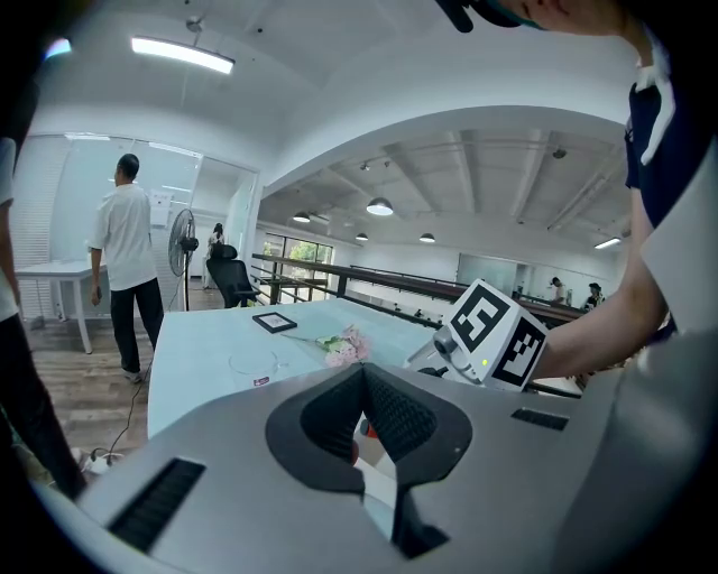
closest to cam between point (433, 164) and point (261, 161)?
Point (261, 161).
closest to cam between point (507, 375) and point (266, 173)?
Point (507, 375).
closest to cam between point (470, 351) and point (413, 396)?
Point (413, 396).
